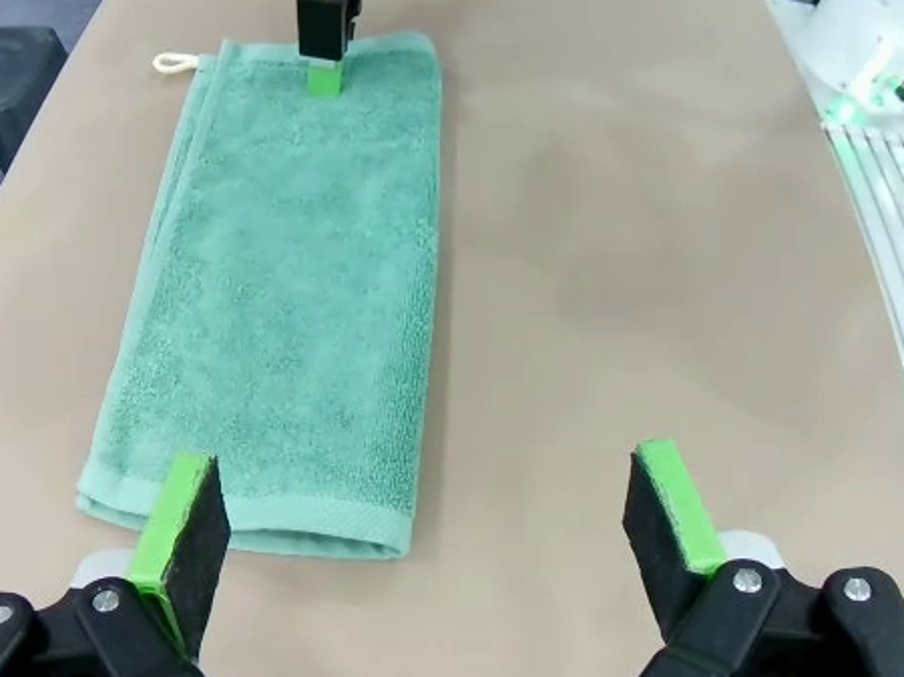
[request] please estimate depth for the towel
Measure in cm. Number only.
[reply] 39.1
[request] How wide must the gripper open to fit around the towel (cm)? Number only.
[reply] 17.3
